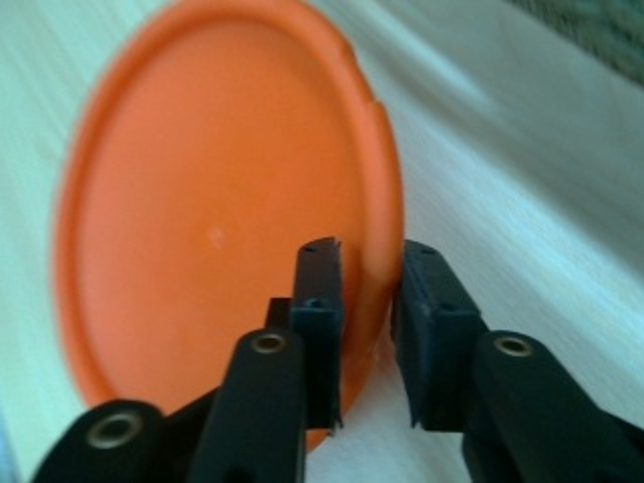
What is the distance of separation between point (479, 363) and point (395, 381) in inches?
2.67

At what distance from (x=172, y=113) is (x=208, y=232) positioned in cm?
5.3

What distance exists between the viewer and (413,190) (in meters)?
0.14

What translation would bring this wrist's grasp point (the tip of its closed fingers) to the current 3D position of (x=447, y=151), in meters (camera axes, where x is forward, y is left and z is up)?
(0.030, -0.032, 0.036)

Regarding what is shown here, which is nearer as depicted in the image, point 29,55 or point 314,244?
point 314,244

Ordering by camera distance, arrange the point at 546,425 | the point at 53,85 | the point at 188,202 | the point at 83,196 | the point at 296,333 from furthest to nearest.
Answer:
the point at 53,85
the point at 83,196
the point at 188,202
the point at 296,333
the point at 546,425

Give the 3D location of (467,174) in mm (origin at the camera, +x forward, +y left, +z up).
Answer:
(139, -46, 21)

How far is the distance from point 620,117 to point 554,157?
0.02 metres

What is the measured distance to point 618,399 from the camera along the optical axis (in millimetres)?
111

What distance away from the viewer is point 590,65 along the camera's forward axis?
134 millimetres

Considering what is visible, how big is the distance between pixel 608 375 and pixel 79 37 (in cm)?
27.0

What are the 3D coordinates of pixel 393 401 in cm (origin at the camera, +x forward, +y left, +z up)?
(12.8, -2.1, -4.7)

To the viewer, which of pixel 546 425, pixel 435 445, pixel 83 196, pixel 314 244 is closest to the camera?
pixel 546 425

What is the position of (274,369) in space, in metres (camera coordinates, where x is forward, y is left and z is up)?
(0.063, 0.007, -0.019)

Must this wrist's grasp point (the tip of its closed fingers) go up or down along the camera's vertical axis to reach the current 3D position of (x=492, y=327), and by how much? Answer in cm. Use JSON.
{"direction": "down", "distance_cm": 1.8}

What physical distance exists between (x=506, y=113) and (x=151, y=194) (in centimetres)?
13.1

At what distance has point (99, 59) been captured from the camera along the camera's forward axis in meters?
0.21

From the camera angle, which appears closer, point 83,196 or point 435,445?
point 435,445

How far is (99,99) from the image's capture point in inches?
7.26

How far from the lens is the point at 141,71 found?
7.11 inches

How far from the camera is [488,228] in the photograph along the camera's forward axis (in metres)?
0.13

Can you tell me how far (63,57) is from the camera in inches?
8.88

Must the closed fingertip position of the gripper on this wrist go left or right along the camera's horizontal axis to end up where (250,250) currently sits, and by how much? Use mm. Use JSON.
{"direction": "left", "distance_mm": 32}

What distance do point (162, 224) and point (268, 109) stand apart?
0.06 metres

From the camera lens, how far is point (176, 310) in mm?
154

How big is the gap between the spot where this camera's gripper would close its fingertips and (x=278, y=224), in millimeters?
33

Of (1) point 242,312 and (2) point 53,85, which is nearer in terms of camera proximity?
(1) point 242,312
